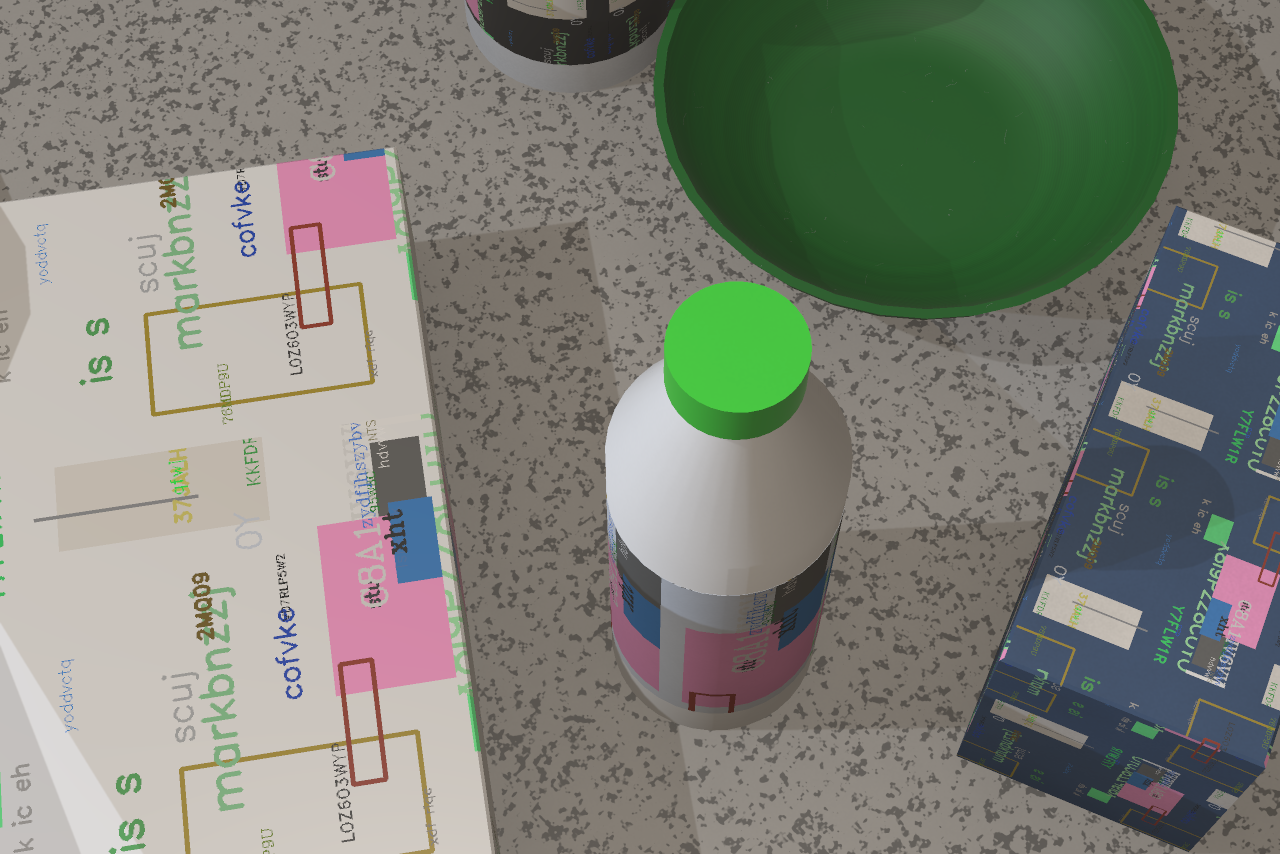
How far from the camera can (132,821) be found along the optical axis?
51.9 cm

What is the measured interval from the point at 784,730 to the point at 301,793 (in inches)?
5.33

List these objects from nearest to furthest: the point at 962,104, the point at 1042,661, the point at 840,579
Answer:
the point at 1042,661
the point at 840,579
the point at 962,104

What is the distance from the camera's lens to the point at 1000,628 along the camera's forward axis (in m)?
0.60

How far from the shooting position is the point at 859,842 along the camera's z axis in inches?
22.49

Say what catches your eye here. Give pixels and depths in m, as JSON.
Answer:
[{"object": "box", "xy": [1158, 561], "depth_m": 0.520}, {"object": "bottle", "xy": [724, 510], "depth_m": 0.465}]

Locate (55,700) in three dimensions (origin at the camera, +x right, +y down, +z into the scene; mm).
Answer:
(-143, 67, 532)

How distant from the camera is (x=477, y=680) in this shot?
0.59 metres

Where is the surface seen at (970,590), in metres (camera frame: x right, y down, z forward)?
(0.091, 0.045, 0.601)

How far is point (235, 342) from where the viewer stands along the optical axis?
57.4 cm

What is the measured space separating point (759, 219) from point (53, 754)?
0.25m

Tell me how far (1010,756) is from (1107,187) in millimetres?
176

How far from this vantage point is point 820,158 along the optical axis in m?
0.66

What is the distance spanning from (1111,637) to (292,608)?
0.20 meters

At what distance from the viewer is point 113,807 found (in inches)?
20.50

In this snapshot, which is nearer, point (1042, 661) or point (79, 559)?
point (1042, 661)

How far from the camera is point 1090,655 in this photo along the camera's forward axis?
51.0 cm
